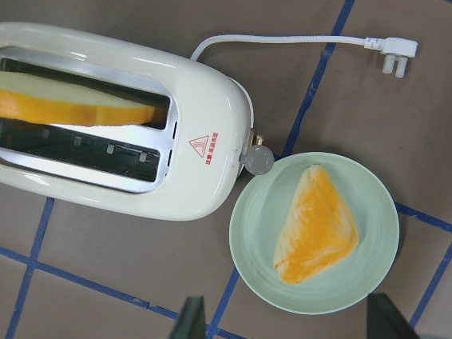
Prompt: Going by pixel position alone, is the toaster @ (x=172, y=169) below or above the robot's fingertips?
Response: above

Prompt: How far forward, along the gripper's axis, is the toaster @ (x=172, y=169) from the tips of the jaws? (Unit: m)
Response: 0.134 metres

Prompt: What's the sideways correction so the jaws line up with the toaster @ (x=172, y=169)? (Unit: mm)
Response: left 78 millimetres

